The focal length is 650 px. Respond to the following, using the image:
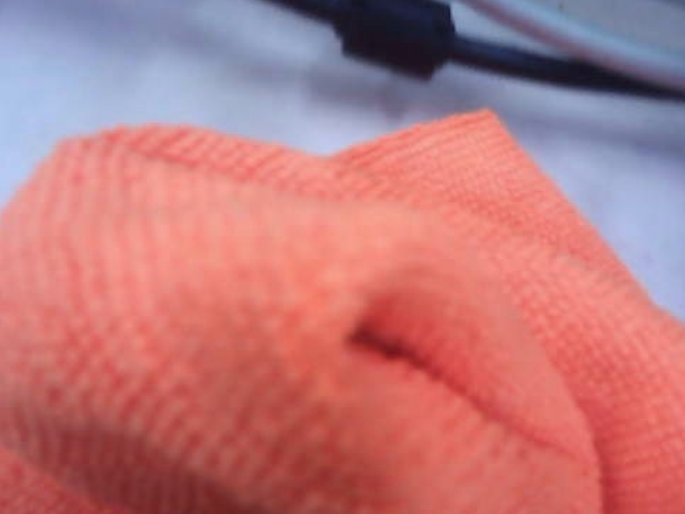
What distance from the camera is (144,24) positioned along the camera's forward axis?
145mm

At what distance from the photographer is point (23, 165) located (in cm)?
12.8

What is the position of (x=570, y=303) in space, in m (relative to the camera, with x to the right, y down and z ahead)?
(0.033, 0.007, 0.093)

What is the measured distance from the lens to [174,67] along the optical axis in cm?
14.2

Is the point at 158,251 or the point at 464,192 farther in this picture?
the point at 464,192

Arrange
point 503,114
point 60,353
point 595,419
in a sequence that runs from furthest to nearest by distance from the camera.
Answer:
1. point 503,114
2. point 595,419
3. point 60,353

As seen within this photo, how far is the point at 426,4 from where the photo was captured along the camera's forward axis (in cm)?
12.7

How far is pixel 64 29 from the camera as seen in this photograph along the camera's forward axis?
0.143 m

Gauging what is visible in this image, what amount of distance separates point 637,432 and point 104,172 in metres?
0.077

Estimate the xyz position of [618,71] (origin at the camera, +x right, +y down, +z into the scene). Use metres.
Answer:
(0.062, -0.042, 0.142)

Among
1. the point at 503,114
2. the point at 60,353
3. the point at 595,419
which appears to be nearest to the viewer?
the point at 60,353

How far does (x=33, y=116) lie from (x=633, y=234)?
0.125 m

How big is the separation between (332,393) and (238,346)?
11 mm

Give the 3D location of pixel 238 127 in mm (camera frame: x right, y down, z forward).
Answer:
(-21, -27, 137)

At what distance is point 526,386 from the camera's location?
78mm

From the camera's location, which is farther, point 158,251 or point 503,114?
point 503,114

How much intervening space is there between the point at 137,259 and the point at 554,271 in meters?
0.059

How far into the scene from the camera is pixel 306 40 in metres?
0.148

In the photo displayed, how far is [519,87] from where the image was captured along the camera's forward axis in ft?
0.488

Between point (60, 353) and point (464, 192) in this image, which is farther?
point (464, 192)

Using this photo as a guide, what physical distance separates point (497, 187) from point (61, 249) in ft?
0.221

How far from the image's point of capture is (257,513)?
2.77 inches

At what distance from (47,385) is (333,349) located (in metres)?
0.028
